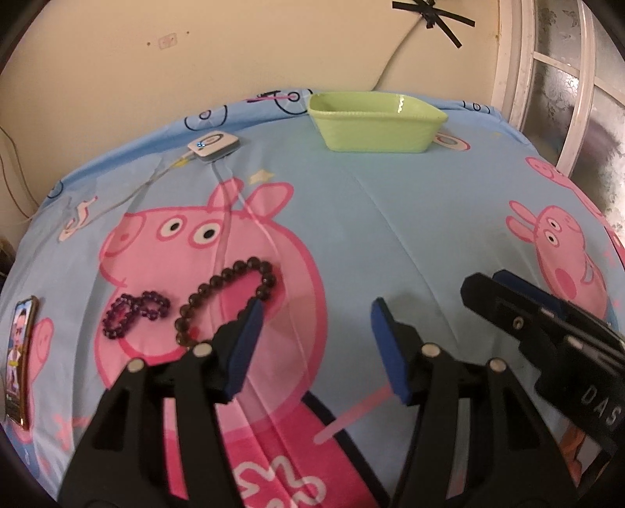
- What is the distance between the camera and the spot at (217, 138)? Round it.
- It's roughly 31 centimetres from the lens.
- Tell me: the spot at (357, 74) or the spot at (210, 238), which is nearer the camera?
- It looks like the spot at (210, 238) is nearer.
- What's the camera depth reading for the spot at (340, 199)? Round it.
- It's about 20 centimetres away.
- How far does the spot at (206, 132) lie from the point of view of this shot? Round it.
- Approximately 35 centimetres.
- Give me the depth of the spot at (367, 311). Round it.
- 13 centimetres from the camera.
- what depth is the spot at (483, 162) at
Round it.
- It's about 26 centimetres away.
